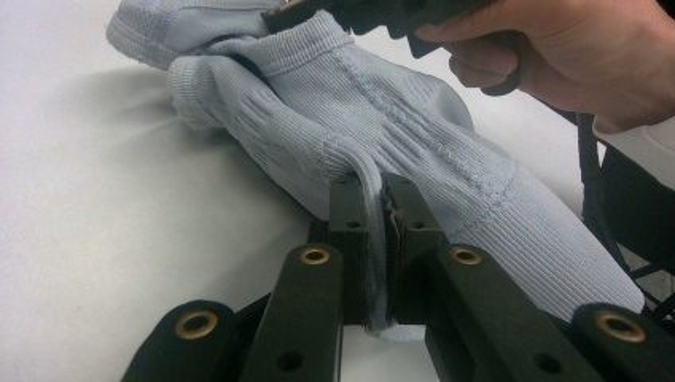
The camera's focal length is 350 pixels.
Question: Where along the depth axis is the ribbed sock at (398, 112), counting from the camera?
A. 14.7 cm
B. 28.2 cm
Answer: A

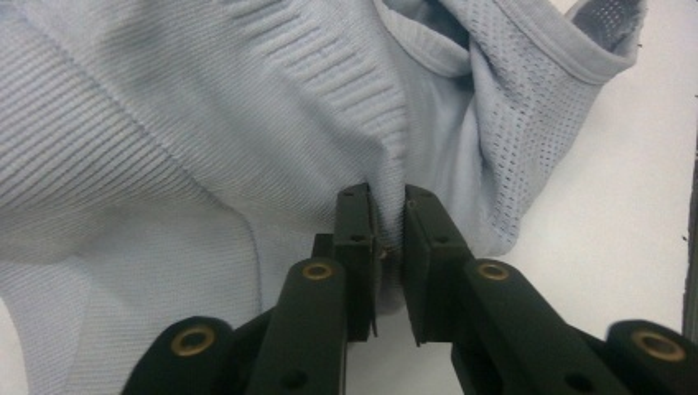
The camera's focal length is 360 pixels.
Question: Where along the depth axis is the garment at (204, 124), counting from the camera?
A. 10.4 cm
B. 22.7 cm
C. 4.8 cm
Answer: A

